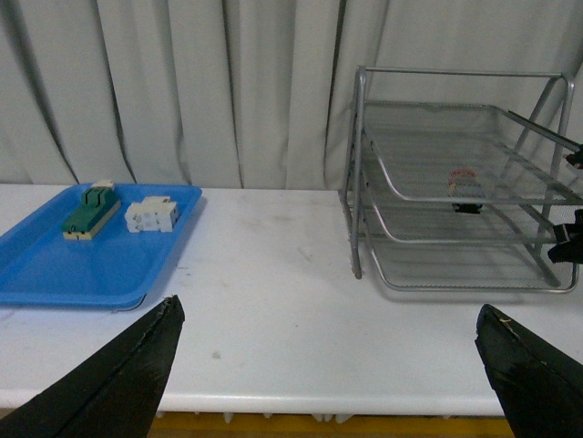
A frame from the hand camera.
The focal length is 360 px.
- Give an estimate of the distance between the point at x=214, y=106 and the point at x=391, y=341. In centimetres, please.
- It's about 47.7 centimetres.
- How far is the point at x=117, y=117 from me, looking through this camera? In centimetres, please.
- Maybe 67.0 centimetres.
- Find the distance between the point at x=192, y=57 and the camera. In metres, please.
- Close to 0.590 metres.
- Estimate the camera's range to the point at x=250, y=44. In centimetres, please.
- The depth is 58.0 centimetres.
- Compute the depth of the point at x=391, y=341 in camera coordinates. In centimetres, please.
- Approximately 41.7 centimetres.
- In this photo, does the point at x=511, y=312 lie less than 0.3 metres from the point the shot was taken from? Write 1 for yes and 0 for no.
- 0
